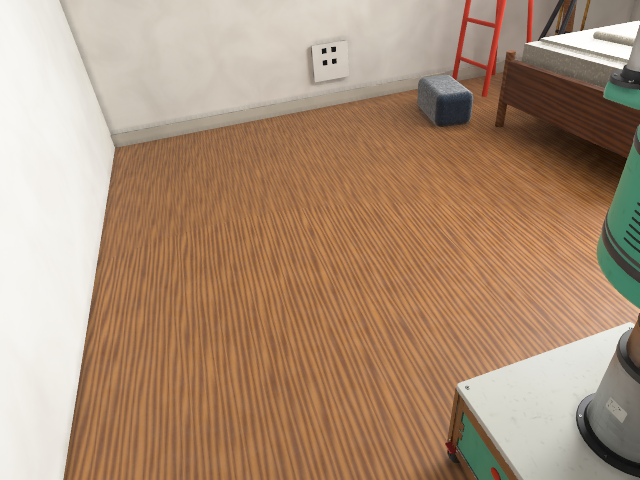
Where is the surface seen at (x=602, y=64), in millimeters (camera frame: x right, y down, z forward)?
(1481, -920, 2291)

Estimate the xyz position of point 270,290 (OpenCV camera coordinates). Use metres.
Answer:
(-0.215, 0.219, 1.896)

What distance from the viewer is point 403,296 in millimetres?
1797

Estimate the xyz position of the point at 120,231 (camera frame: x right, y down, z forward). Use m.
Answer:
(-1.091, -0.046, 2.391)

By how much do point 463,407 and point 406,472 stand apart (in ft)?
1.013

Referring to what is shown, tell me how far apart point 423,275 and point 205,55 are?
243.2cm

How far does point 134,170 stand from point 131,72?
2.472ft

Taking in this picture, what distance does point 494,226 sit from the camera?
2137mm

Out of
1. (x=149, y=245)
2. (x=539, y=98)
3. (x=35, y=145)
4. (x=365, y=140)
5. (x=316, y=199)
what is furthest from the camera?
(x=365, y=140)

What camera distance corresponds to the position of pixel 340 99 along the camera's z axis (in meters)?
3.749

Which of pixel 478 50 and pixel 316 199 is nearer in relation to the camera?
pixel 316 199

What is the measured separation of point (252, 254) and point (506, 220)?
126.5 centimetres

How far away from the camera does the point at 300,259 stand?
205.5 cm

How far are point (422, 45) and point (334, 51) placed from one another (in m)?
0.816

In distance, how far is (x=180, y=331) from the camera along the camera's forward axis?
5.718ft

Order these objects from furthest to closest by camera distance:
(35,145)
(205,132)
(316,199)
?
(205,132) → (316,199) → (35,145)

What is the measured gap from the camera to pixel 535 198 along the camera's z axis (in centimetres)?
230.9

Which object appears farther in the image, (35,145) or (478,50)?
(478,50)

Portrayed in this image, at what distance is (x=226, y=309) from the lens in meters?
1.823

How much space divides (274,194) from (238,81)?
4.428 feet

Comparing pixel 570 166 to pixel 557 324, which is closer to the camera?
pixel 557 324

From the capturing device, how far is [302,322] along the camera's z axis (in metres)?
1.727

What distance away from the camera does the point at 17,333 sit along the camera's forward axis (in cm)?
125.1
